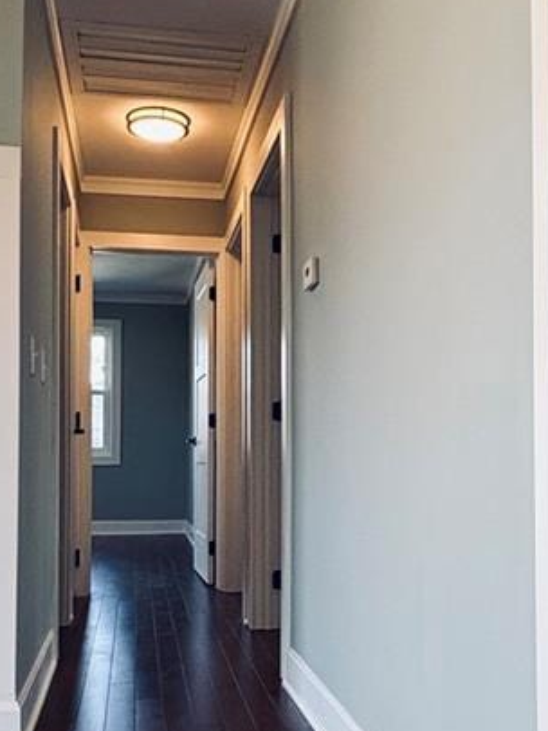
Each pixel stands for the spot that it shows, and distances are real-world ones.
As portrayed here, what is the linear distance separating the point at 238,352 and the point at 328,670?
8.15 feet

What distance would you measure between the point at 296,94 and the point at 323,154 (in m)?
0.55

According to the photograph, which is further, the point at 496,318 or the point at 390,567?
the point at 390,567

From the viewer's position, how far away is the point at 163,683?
272 centimetres

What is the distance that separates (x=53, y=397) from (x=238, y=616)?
1560 millimetres

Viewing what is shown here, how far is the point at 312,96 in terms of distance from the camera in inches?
104

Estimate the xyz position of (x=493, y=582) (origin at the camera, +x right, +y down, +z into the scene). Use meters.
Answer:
(0.35, 0.35, 1.21)

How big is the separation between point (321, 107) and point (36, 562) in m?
1.77

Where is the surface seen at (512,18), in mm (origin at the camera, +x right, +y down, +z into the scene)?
(358, -513, 1220)

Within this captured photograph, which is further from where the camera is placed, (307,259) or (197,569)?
(197,569)

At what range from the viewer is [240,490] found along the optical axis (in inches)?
170

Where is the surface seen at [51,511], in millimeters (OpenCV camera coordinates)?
(-908, 599, 3110)

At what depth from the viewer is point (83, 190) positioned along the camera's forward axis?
187 inches

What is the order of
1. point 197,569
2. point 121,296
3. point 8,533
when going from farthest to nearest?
point 121,296, point 197,569, point 8,533

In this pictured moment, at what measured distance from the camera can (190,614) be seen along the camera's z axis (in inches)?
156

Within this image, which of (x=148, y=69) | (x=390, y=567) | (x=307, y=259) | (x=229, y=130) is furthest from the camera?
(x=229, y=130)

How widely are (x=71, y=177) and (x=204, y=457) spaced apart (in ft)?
6.66

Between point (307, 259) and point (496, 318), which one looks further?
point (307, 259)

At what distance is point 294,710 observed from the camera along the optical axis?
244 centimetres

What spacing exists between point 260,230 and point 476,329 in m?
2.65

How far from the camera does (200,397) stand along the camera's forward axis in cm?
545

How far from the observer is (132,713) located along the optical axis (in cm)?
239

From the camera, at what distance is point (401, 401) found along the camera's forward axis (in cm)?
168
